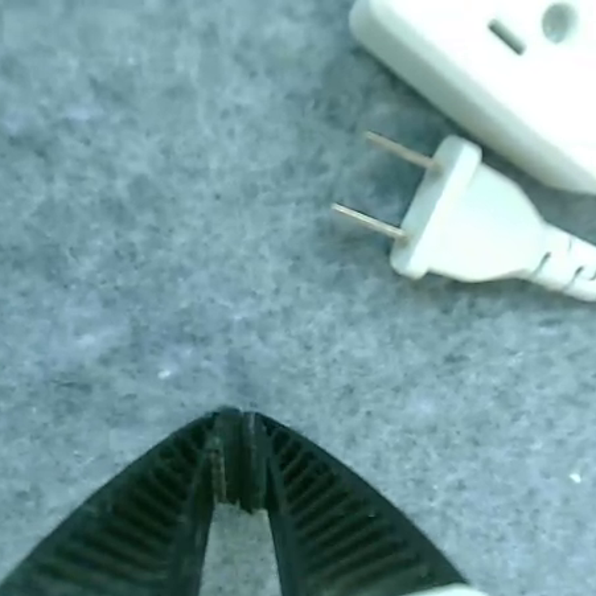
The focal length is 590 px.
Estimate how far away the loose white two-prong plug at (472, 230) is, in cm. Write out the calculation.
Real size: about 1.9 cm
Edges: (437, 274), (511, 182)
Size in pixels = sqrt((511 - 437)^2 + (274 - 182)^2) = 118 px
Distance = focal length * real size / size in pixels = 590 * 1.9 / 118 = 9.5 cm
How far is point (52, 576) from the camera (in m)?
0.08
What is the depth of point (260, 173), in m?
0.11
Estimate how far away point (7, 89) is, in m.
0.10
